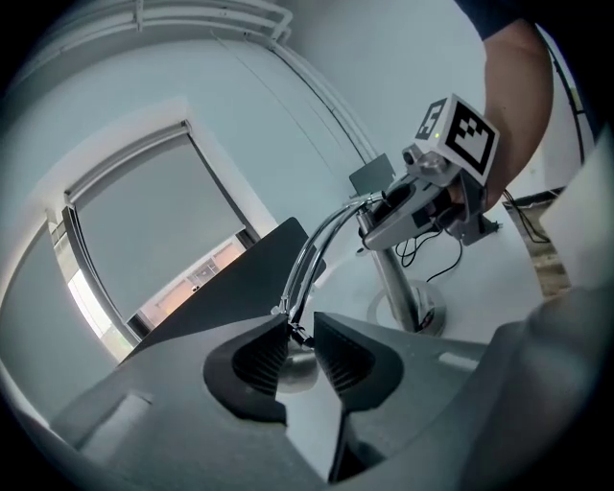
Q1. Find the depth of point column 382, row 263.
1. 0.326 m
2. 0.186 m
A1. 2

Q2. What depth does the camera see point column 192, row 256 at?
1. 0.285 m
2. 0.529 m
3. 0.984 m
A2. 2

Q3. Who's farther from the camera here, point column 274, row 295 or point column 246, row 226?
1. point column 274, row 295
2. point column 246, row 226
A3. 2

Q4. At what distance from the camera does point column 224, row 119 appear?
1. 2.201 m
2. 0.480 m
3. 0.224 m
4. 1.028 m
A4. 2

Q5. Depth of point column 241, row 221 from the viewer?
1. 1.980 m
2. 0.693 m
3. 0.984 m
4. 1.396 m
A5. 2

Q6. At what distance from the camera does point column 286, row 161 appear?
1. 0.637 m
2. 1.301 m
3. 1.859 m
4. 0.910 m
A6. 1

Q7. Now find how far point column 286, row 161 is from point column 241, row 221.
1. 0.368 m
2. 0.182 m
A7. 1

